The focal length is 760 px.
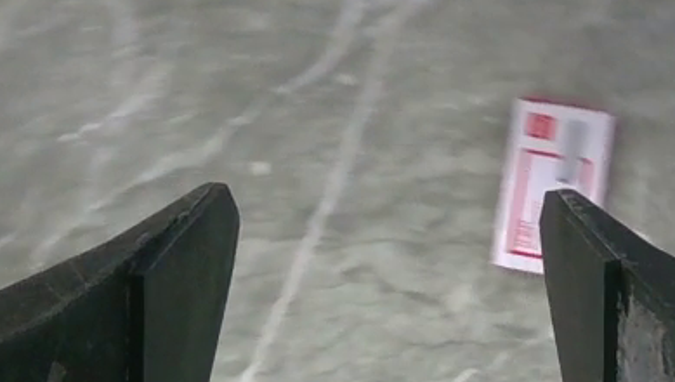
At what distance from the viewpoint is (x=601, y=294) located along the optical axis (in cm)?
10.0

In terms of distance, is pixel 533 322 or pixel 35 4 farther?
pixel 35 4

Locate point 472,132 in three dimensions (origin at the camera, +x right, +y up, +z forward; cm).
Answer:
(5.8, 2.5, 31.9)

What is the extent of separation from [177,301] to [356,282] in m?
0.207

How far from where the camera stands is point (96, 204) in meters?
0.354

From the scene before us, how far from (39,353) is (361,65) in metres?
0.266

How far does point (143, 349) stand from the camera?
10.7cm

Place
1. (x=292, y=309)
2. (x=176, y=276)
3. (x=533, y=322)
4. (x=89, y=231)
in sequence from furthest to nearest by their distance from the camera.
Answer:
(x=89, y=231)
(x=292, y=309)
(x=533, y=322)
(x=176, y=276)

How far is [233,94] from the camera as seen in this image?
13.57 inches

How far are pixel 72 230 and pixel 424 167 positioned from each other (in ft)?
0.530

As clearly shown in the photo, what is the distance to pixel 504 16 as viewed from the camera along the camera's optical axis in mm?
320

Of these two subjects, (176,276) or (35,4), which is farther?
(35,4)

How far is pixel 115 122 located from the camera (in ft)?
1.169

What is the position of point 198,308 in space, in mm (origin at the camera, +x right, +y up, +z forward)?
(-23, -19, 133)

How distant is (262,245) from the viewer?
1.098ft

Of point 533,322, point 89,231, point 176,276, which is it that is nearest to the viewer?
point 176,276

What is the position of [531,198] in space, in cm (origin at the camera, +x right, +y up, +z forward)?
(7.8, -0.3, 29.9)

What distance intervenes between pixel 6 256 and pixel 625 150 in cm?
27.9

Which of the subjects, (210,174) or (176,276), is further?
(210,174)

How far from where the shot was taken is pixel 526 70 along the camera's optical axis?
1.037ft

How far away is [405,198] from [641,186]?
0.098 meters

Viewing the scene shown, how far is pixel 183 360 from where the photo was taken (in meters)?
0.125

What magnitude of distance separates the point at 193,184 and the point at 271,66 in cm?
6.3
